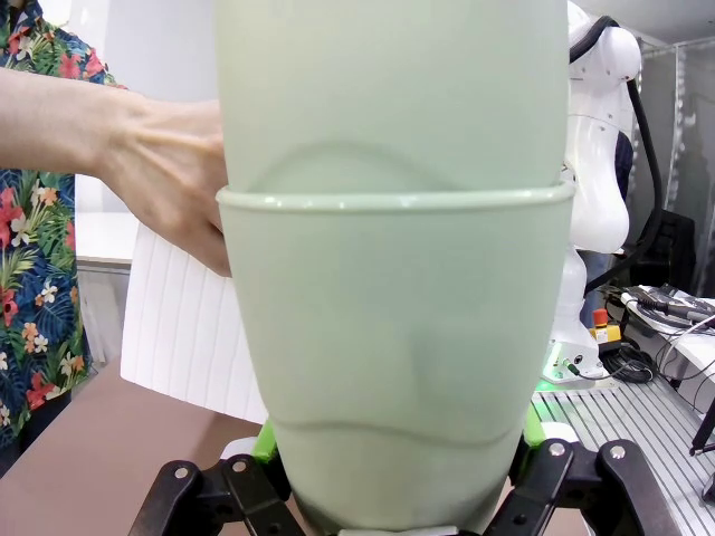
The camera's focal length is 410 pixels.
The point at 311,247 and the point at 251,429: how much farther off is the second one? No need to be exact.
0.37m

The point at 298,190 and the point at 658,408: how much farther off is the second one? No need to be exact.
0.61m

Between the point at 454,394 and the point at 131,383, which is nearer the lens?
the point at 454,394

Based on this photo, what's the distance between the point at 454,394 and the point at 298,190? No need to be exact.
0.05m

